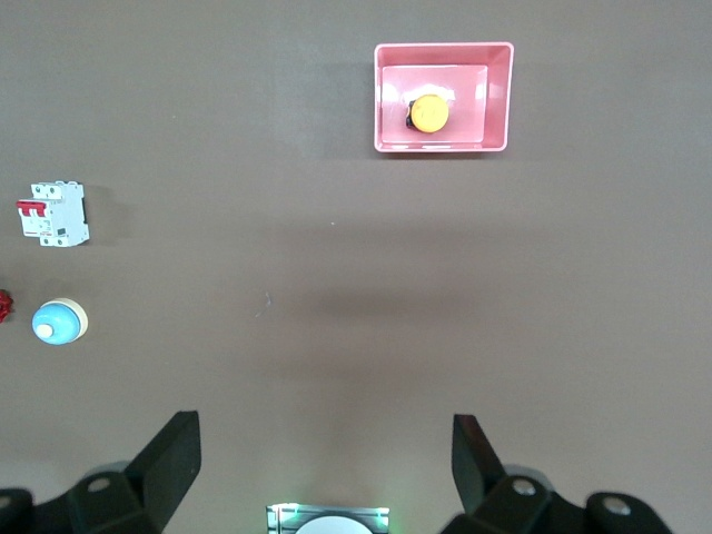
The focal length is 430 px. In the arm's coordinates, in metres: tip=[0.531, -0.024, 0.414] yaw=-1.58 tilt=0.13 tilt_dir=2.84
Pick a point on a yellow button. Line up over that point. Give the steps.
Yellow button: pixel (428, 111)
Spot straight below the gripper: (359, 238)
Error right in the picture ≈ 0.077 m
Error up in the picture ≈ 0.148 m
Picture right, in the arm's axes = (cos(yaw), sin(yaw)) = (cos(-1.58), sin(-1.58)) = (-0.009, -1.000)
Picture up, in the arm's axes = (-sin(yaw), cos(yaw)) = (1.000, -0.009)
Move = error right · picture right + error up · picture up = 0.077 · (-0.009, -1.000) + 0.148 · (1.000, -0.009) = (0.147, -0.078) m
New position = tip + move = (0.531, -0.024) + (0.147, -0.078) = (0.678, -0.102) m
Distance to move = √(0.147² + (-0.078)²) = 0.166 m
Lined up before the move (within 0.02 m)? 0.166 ≥ 0.02, so no
